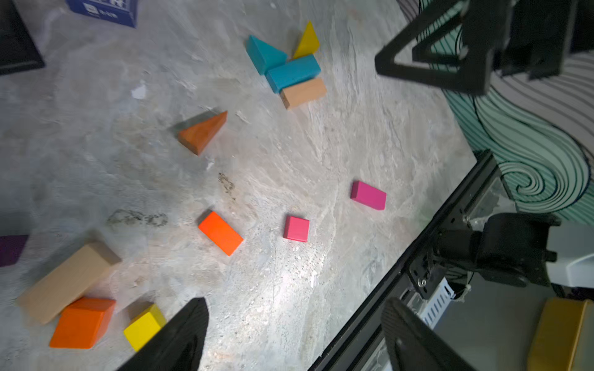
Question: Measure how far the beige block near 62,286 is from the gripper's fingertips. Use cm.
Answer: 21.6 cm

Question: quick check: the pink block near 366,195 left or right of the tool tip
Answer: right

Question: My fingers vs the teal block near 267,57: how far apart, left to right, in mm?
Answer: 35 mm left

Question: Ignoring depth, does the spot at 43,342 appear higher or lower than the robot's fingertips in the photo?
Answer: lower

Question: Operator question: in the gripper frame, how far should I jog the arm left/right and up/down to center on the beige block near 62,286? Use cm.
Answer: 19.7 cm left / 6.2 cm down

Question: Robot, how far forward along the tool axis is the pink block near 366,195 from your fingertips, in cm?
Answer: 23.4 cm

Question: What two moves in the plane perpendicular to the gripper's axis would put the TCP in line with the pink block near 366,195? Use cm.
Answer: 11.9 cm right / 7.3 cm down

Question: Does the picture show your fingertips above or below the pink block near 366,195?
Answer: below

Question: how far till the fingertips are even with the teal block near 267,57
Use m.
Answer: 0.270 m

